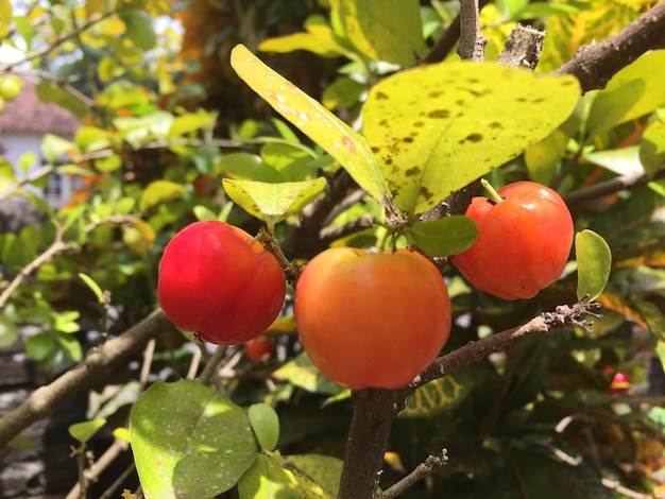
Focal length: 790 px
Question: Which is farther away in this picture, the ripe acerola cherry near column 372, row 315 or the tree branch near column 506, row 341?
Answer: the tree branch

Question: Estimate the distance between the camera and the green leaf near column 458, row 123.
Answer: 4.9 inches

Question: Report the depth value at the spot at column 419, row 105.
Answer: 4.7 inches

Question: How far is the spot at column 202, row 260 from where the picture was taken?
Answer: 5.7 inches

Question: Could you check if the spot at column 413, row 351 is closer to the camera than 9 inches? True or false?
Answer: true

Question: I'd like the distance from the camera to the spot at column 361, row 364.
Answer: 4.9 inches

